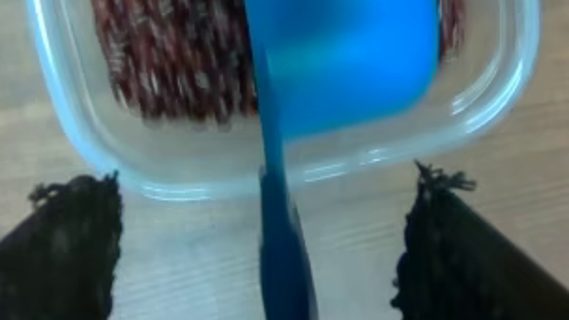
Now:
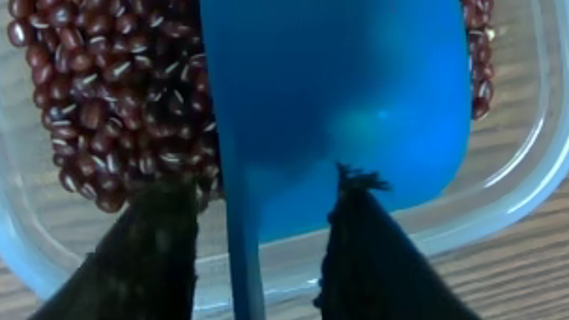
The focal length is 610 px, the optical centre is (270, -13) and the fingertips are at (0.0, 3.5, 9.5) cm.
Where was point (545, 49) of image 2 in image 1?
[505, 8]
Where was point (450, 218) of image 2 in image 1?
[422, 129]
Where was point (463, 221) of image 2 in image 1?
[433, 132]
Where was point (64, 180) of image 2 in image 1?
[118, 96]
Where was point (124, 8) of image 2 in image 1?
out of view
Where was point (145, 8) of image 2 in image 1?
out of view
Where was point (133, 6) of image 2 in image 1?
out of view
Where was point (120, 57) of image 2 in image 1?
out of view
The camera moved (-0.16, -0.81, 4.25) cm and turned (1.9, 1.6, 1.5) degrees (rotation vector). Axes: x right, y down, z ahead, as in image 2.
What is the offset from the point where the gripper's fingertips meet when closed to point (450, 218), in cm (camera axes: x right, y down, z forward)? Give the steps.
Match in image 1: (422, 129)
Lens distortion: small
Corrected for the turn = (422, 129) rotated by (-1.9, -1.6, -1.5) degrees = (409, 146)
Shift in y = 146 − 218 = -72 px
Pixels from centre = 146 − (-13) = 159 px
Depth = (focal length × move down − pixels from centre × move ahead) ÷ shift = (610 × (-0.81) − 159 × 4.25) ÷ (-72) = (-494.1 − 675.75) ÷ (-72) = -1169.85 ÷ (-72) = 16.2 cm
Right of the camera = (x − centre x) × depth ÷ focal length = (450 − 270) × 16.2 ÷ 610 = 4.8 cm
Down from the camera = (y − centre y) × depth ÷ focal length = (218 − (-13)) × 16.2 ÷ 610 = 6.1 cm
Offset = (right, down, depth) − fingertips = (4.8, 6.1, 16.2) − (0.0, 3.5, 9.5) = (4.8, 2.6, 6.7) cm
Would the fingertips close on that exact spot? no
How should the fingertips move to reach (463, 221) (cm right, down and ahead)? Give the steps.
Match in image 1: (433, 132)
Lens distortion: small
Corrected for the turn = (433, 132) rotated by (-1.9, -1.6, -1.5) degrees = (420, 148)
Shift in y = 148 − 221 = -73 px
Pixels from centre = 148 − (-13) = 161 px
Depth = (focal length × move down − pixels from centre × move ahead) ÷ shift = (610 × (-0.81) − 161 × 4.25) ÷ (-73) = (-494.1 − 684.25) ÷ (-73) = -1178.35 ÷ (-73) = 16.1 cm
Right of the camera = (x − centre x) × depth ÷ focal length = (463 − 270) × 16.1 ÷ 610 = 5.1 cm
Down from the camera = (y − centre y) × depth ÷ focal length = (221 − (-13)) × 16.1 ÷ 610 = 6.2 cm
Offset = (right, down, depth) − fingertips = (5.1, 6.2, 16.1) − (0.0, 3.5, 9.5) = (5.1, 2.7, 6.6) cm
Would the fingertips close on that exact spot? no
